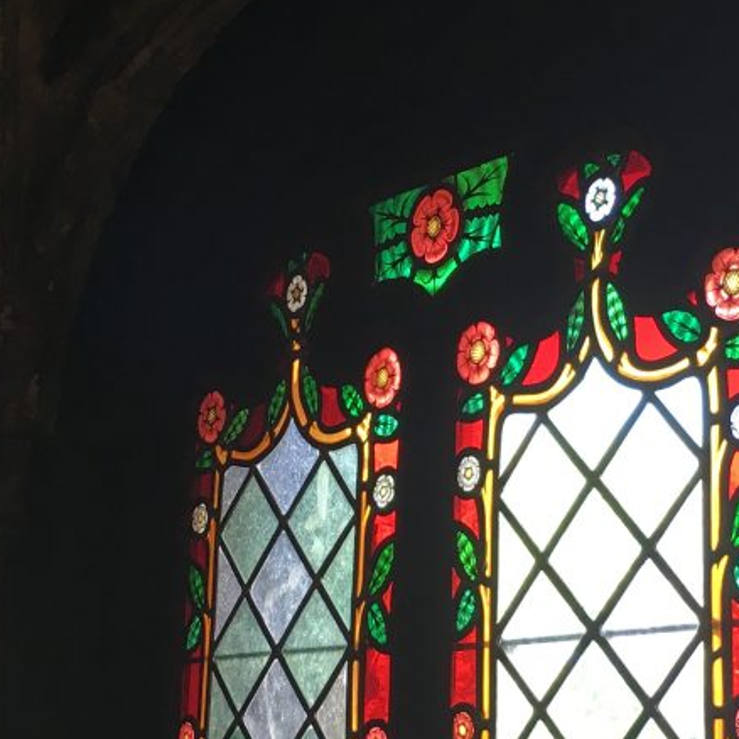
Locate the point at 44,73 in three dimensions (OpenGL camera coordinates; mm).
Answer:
(-765, 697, -4155)

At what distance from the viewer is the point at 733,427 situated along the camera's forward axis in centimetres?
282

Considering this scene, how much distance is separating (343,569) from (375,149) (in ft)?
2.87

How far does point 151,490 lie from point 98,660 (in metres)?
0.42

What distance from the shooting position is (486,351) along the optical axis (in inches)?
130

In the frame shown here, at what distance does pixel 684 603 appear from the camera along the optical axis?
284 cm

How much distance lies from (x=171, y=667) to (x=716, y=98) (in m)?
1.79

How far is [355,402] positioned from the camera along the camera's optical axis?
3562mm

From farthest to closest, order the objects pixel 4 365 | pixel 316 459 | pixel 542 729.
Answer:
pixel 4 365
pixel 316 459
pixel 542 729

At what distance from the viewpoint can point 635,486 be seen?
296 cm

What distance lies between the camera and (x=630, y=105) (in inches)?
123

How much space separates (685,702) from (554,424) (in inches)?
22.9

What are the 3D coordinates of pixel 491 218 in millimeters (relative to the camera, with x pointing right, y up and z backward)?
(235, 289, -3357)

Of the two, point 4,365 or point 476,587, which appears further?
point 4,365

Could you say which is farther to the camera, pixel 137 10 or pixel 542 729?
pixel 137 10

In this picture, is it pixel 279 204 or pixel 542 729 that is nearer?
pixel 542 729

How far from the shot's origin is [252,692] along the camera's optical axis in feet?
12.1

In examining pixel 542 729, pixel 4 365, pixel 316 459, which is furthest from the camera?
pixel 4 365

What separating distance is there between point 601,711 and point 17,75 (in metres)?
2.11

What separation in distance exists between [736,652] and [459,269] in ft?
3.29

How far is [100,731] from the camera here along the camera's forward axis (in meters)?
4.05

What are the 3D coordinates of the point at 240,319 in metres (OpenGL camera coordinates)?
(-0.29, 0.11, -3.91)

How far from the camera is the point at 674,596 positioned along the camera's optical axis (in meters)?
2.86
